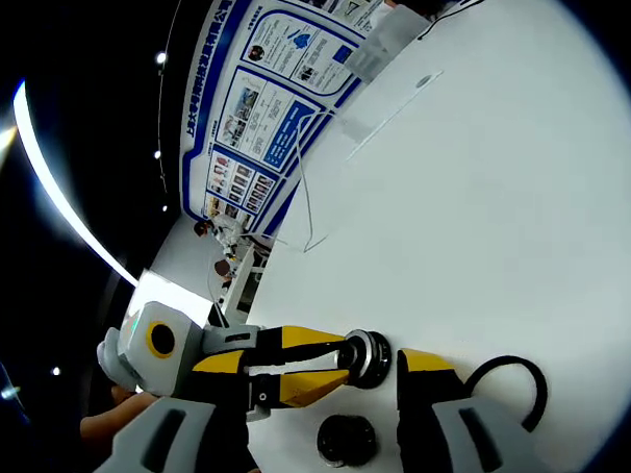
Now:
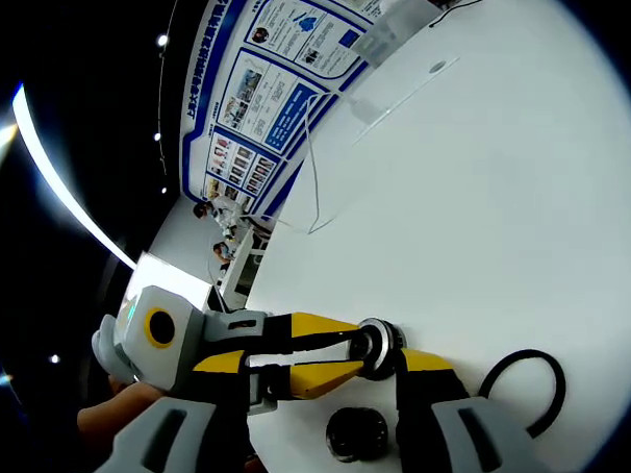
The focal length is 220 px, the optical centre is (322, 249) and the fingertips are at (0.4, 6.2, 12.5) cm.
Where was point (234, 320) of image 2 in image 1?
[231, 333]
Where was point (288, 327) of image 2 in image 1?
[279, 339]
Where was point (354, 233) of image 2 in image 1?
[344, 251]
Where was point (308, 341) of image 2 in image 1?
[298, 351]
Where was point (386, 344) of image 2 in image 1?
[370, 354]
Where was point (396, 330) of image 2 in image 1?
[380, 340]
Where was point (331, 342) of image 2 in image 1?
[320, 352]
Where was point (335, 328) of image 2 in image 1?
[323, 339]
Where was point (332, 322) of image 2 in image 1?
[320, 334]
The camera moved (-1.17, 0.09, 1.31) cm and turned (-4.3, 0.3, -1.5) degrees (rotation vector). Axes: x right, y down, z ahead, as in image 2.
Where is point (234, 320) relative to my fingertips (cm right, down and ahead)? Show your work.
Match in image 1: (231, 333)
Lens distortion: too large to triangulate
Depth ≈ 16.3 cm
Right of the camera ≈ -7.2 cm
Down from the camera ≈ 5.8 cm
From the fingertips = (right, down, depth) - fingertips = (-7.2, 5.8, 16.3) - (0.4, 6.2, 12.5) = (-7.6, -0.4, 3.8) cm
Between the fingers? no
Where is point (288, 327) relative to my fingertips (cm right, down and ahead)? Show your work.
Match in image 1: (279, 339)
Lens distortion: too large to triangulate
Depth ≈ 14.8 cm
Right of the camera ≈ -2.4 cm
Down from the camera ≈ 5.6 cm
From the fingertips = (right, down, depth) - fingertips = (-2.4, 5.6, 14.8) - (0.4, 6.2, 12.5) = (-2.8, -0.6, 2.3) cm
Between the fingers? no
